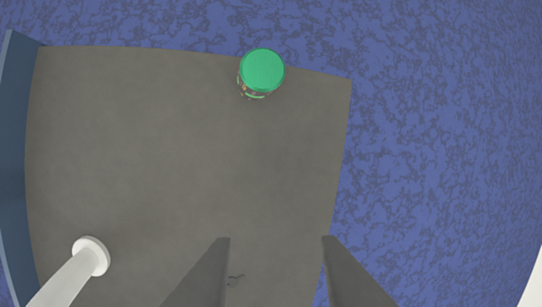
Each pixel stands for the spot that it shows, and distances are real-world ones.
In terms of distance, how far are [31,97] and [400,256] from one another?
6.886 feet

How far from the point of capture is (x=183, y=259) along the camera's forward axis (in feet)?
1.561

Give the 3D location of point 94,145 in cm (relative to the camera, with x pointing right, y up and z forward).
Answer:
(-34.2, 1.6, 42.7)

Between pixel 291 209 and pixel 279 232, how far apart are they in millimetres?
53

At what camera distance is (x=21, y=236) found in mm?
375

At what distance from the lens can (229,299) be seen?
50.0 cm

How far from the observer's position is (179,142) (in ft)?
1.496

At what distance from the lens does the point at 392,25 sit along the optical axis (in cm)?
145.6

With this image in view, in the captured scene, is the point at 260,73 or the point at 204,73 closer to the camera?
the point at 260,73

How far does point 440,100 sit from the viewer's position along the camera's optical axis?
1.567 meters

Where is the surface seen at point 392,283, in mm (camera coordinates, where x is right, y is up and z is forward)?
(908, -975, 1640)

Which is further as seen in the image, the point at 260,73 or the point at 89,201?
the point at 89,201

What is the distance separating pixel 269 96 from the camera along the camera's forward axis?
1.562 ft

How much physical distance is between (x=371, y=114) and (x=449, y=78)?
80.2cm

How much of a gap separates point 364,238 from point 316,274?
46.33 inches

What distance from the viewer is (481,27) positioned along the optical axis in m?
1.615
